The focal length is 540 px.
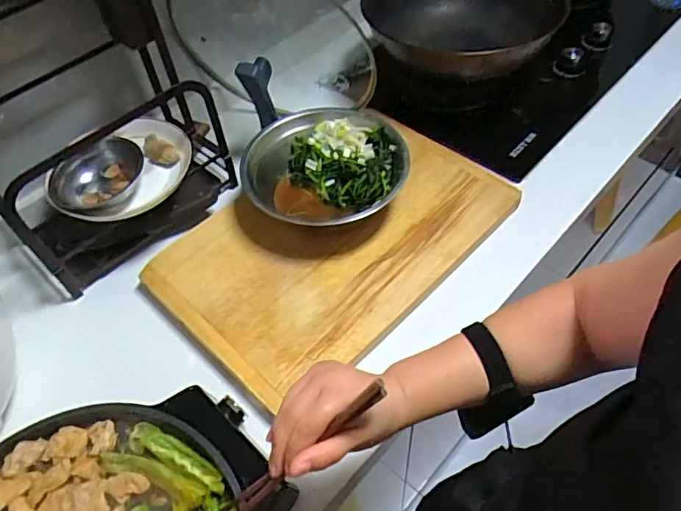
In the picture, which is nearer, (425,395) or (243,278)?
(425,395)

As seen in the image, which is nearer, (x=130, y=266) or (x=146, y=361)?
(x=146, y=361)

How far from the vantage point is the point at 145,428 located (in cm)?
57.0

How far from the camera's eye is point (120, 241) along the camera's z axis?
0.79m

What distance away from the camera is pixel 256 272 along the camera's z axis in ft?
2.40

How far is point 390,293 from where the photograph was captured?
70.3 cm

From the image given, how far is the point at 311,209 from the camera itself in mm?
777

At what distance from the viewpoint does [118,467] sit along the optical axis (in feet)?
1.81

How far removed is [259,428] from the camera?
2.046 ft

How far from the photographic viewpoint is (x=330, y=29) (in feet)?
3.21

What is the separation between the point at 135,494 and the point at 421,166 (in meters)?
0.58

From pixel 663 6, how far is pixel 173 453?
133.1 cm

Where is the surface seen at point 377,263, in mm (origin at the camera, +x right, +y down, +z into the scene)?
(51, 11, 737)

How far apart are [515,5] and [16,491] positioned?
1.10 meters

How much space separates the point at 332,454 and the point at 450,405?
0.11 metres

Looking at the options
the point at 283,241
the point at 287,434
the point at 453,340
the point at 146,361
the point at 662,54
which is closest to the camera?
the point at 287,434

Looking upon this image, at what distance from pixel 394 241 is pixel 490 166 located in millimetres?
229

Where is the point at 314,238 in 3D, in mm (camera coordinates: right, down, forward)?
(-38, -25, 785)

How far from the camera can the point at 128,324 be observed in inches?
28.65

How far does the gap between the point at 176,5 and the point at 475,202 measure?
543 millimetres

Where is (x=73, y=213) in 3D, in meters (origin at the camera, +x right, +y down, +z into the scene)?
(-0.355, -0.056, 0.714)

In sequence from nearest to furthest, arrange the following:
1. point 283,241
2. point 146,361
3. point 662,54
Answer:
1. point 146,361
2. point 283,241
3. point 662,54
